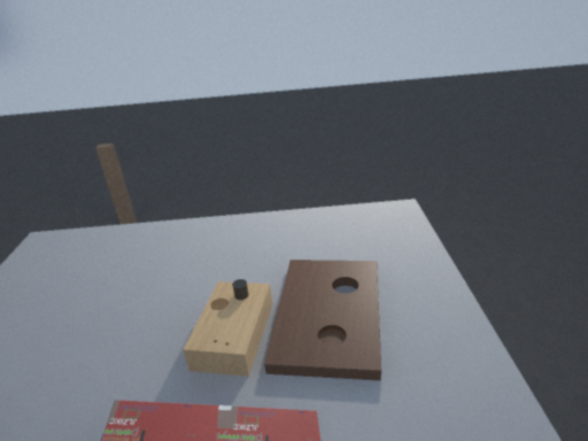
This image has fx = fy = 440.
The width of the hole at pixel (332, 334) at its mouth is 3.4 centimetres.
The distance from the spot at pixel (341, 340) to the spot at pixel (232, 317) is 13.2 centimetres.
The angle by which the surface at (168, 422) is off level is 15°.
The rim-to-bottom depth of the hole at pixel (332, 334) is 0.7 centimetres.
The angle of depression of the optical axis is 30°.
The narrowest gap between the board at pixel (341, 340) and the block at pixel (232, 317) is 1.3 centimetres.
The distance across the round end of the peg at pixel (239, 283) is 1.9 centimetres.
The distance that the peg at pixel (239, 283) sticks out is 1.9 centimetres.
